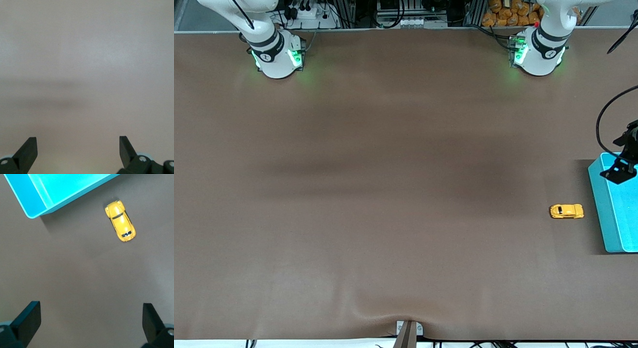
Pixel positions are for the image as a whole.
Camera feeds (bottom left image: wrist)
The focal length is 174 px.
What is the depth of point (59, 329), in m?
0.547
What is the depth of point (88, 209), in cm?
46.2
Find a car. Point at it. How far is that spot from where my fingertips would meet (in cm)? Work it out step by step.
Where the fingertips would meet: pixel (91, 312), depth ≈ 16.4 cm
Car: pixel (120, 221), depth ≈ 42.5 cm
Forward = object depth − fingertip depth = 42.5 − 16.4 = 26.1 cm
Right of the fingertips ≈ 5.3 cm
Down from the fingertips ≈ -12.4 cm
Total distance = √(forward² + right² + down²) = √(26.1² + 5.3² + (-12.4)²) = 29.4 cm
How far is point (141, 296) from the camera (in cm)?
49.6
